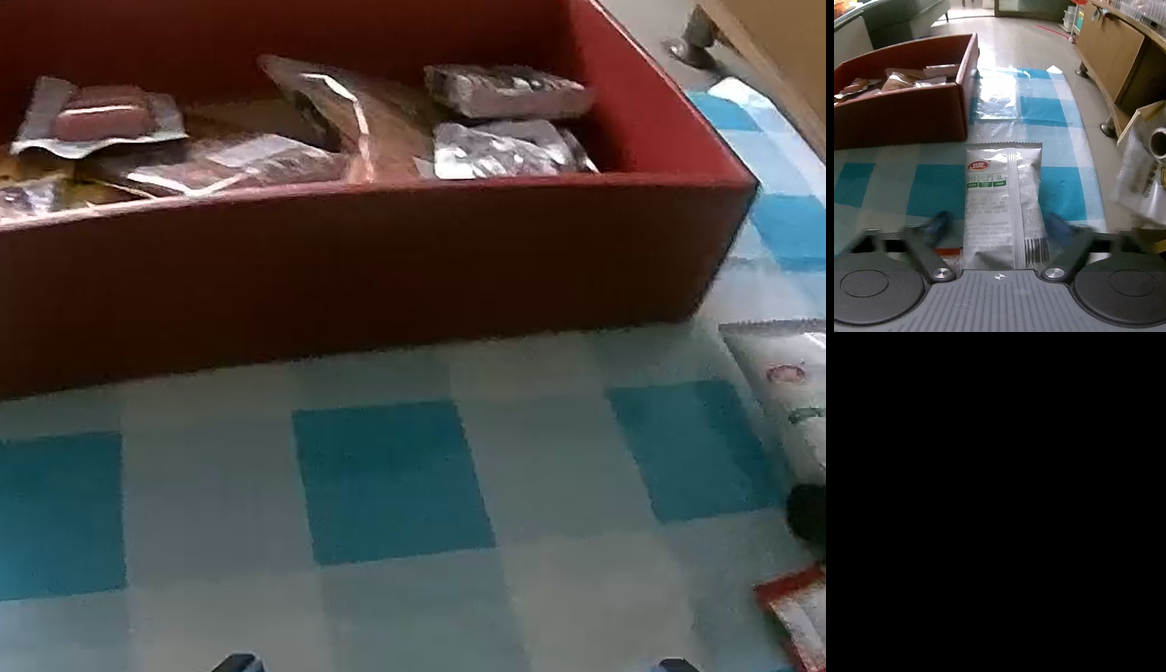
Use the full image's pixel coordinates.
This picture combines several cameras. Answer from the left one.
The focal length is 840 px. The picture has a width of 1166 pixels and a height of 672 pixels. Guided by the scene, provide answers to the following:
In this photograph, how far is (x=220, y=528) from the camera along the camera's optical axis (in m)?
0.233

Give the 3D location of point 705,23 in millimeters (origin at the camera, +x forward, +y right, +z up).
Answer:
(942, 350, 399)

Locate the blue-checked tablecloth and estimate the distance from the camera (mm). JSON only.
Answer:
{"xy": [382, 486], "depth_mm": 251}

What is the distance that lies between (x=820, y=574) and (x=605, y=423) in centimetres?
9.0

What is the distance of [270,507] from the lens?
0.240m

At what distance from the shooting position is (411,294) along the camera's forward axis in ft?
0.878

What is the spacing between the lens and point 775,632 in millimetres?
234

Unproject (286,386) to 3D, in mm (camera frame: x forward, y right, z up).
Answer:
(270, -41, -16)

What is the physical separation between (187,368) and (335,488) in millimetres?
64

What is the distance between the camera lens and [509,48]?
0.399m

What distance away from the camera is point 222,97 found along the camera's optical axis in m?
0.375

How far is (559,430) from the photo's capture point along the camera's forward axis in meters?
0.273

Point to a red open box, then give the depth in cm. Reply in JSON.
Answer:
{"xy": [316, 306], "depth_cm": 26.1}

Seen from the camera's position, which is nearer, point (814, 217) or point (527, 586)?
point (527, 586)

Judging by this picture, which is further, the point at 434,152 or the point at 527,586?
the point at 434,152

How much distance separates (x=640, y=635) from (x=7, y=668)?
7.20 inches

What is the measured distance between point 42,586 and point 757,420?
0.249 metres

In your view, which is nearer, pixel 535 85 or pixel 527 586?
pixel 527 586

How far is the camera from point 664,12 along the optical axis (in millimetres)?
1081
